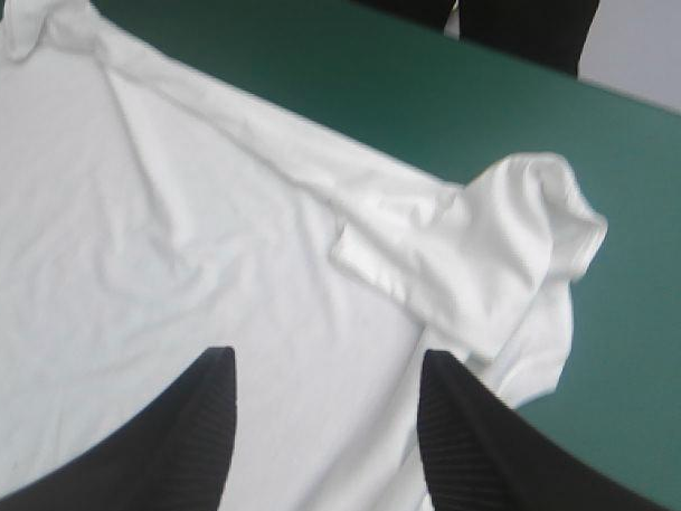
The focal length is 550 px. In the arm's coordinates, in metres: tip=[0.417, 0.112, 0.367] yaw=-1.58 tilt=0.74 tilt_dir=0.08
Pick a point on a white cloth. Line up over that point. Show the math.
White cloth: pixel (160, 217)
Going straight down, the gripper lands at: (350, 439)
Gap right in the image ~ -0.160 m
Gap up in the image ~ 0.172 m
Image right, in the arm's axes = (cos(yaw), sin(yaw)) = (cos(-1.58), sin(-1.58)) = (-0.009, -1.000)
Image up, in the arm's axes = (-sin(yaw), cos(yaw)) = (1.000, -0.009)
Move = gap right * image right + gap up * image up = -0.160 * (-0.009, -1.000) + 0.172 * (1.000, -0.009) = (0.173, 0.158) m
New position = tip + move = (0.417, 0.112) + (0.173, 0.158) = (0.590, 0.270) m
Distance to move = sqrt(0.173**2 + 0.158**2) = 0.234 m
Lined up before moving (within 0.02 m)? 0.234 >= 0.02, so no
